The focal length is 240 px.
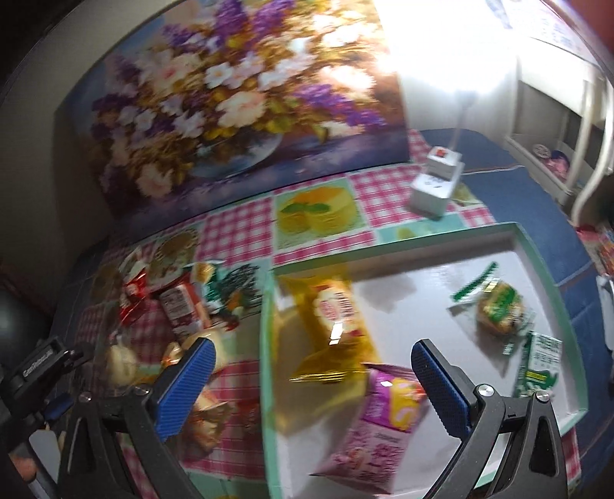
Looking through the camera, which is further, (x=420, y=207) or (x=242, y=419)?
(x=420, y=207)

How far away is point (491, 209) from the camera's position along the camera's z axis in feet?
0.81

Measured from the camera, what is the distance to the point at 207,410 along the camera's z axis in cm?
16.0

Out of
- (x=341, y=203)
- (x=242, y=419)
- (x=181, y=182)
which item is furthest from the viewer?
(x=181, y=182)

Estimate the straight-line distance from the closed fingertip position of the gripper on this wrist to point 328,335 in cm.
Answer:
4.0

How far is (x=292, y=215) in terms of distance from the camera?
0.32 m

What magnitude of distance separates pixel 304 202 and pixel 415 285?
0.645 feet

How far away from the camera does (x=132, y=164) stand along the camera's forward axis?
0.31m

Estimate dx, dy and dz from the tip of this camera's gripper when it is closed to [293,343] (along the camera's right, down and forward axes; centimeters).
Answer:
(-1.8, 3.3, 8.6)

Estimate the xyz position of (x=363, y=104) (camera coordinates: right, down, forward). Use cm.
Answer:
(7.7, -24.3, 28.1)

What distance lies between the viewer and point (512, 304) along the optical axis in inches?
6.14

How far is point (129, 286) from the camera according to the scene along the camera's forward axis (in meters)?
0.27

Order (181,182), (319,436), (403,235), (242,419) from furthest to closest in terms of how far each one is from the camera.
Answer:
(181,182) > (403,235) > (242,419) > (319,436)

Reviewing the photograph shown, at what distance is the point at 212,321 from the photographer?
0.833 ft

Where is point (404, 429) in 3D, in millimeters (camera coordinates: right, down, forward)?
(62, 107, 122)

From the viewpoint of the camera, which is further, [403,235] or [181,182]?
[181,182]

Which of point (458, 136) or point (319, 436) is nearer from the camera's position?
point (319, 436)

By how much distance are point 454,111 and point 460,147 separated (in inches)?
4.50

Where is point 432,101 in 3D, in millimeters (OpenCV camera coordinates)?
(253, -349, 350)

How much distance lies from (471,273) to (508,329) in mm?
77

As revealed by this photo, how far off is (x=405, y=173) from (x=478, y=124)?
0.31 m

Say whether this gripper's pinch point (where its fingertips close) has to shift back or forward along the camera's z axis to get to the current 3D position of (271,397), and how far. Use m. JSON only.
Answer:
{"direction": "forward", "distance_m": 0.040}

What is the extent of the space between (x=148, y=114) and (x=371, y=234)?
0.40m

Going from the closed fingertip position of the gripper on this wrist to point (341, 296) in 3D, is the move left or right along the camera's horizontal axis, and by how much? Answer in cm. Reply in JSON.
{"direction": "right", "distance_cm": 2.4}

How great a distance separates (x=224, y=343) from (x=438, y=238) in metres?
0.25

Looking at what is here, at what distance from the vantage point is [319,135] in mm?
314

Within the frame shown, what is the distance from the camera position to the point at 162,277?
0.32m
